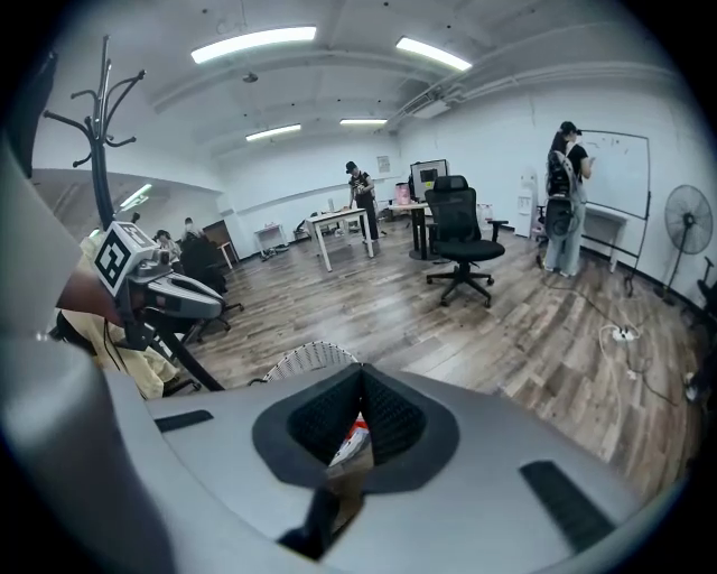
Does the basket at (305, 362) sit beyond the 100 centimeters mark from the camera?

No

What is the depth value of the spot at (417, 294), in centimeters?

152.4 centimeters

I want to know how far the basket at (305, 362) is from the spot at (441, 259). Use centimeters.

206.1 centimeters

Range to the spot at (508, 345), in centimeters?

82.2 centimeters

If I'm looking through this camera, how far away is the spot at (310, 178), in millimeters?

4453 millimeters

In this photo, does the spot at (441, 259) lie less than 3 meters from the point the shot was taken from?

Yes

